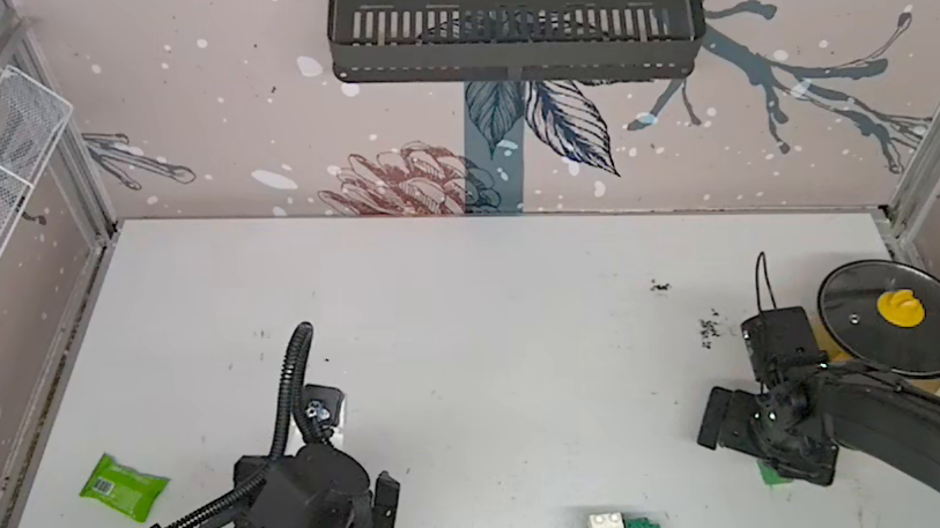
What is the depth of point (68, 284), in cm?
120.9
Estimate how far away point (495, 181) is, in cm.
123.0
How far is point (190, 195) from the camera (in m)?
1.238
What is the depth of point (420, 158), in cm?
120.6
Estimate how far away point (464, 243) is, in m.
1.263
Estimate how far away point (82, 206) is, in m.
1.209
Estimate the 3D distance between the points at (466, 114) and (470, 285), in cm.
23.4
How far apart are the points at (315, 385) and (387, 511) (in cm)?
12.7
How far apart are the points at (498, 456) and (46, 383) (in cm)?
61.5
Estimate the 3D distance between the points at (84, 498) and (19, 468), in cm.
14.8
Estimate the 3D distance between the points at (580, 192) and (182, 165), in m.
0.580
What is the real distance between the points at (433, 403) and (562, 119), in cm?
43.2
